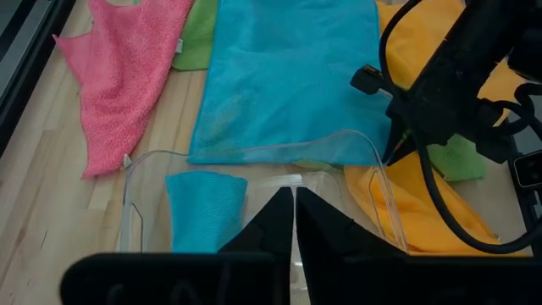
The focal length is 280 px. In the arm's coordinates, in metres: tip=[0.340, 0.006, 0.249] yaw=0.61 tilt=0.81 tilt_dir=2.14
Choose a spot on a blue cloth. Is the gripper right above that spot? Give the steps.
Blue cloth: at (206, 193)
Where the gripper would land: (272, 262)
Gap right in the image ≈ -0.076 m
Gap up in the image ≈ 0.065 m
Image right, in the arm's axes = (cos(yaw), sin(yaw)) = (cos(0.61), sin(0.61)) = (0.820, 0.573)
Image up, in the arm's axes = (-sin(yaw), cos(yaw)) = (-0.573, 0.820)
Move = gap right × image right + gap up × image up = -0.076 × (0.820, 0.573) + 0.065 × (-0.573, 0.820) = (-0.100, 0.010) m
Target = tip + move = (0.340, 0.006) + (-0.100, 0.010) = (0.240, 0.016) m
Length of the move = √((-0.100)² + 0.010²) = 0.100 m
Lined up (within 0.02 m)? 0.100 ≥ 0.02, so no
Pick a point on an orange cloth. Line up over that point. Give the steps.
Orange cloth: at (432, 241)
Where the gripper would land: (272, 262)
Gap right in the image ≈ 0.190 m
Gap up in the image ≈ 0.022 m
Image right, in the arm's axes = (cos(yaw), sin(yaw)) = (cos(0.61), sin(0.61)) = (0.820, 0.573)
Image up, in the arm's axes = (-sin(yaw), cos(yaw)) = (-0.573, 0.820)
Move = gap right × image right + gap up × image up = 0.190 × (0.820, 0.573) + 0.022 × (-0.573, 0.820) = (0.143, 0.127) m
Target = tip + move = (0.340, 0.006) + (0.143, 0.127) = (0.483, 0.133) m
Length of the move = √(0.143² + 0.127²) = 0.191 m
Lined up before the move (within 0.02 m)? 0.191 ≥ 0.02, so no
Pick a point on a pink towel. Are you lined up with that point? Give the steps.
Pink towel: at (119, 56)
Where the gripper would land: (272, 262)
Gap right in the image ≈ -0.237 m
Gap up in the image ≈ 0.290 m
Image right, in the arm's axes = (cos(yaw), sin(yaw)) = (cos(0.61), sin(0.61)) = (0.820, 0.573)
Image up, in the arm's axes = (-sin(yaw), cos(yaw)) = (-0.573, 0.820)
Move = gap right × image right + gap up × image up = -0.237 × (0.820, 0.573) + 0.290 × (-0.573, 0.820) = (-0.361, 0.102) m
Target = tip + move = (0.340, 0.006) + (-0.361, 0.102) = (-0.021, 0.108) m
Length of the move = √((-0.361)² + 0.102²) = 0.375 m
Lined up (within 0.02 m)? 0.375 ≥ 0.02, so no
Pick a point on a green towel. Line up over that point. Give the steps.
Green towel: at (192, 58)
Where the gripper would land: (272, 262)
Gap right in the image ≈ -0.130 m
Gap up in the image ≈ 0.299 m
Image right, in the arm's axes = (cos(yaw), sin(yaw)) = (cos(0.61), sin(0.61)) = (0.820, 0.573)
Image up, in the arm's axes = (-sin(yaw), cos(yaw)) = (-0.573, 0.820)
Move = gap right × image right + gap up × image up = -0.130 × (0.820, 0.573) + 0.299 × (-0.573, 0.820) = (-0.278, 0.171) m
Target = tip + move = (0.340, 0.006) + (-0.278, 0.171) = (0.062, 0.177) m
Length of the move = √((-0.278)² + 0.171²) = 0.326 m
Lined up before the move (within 0.02 m)? 0.326 ≥ 0.02, so no
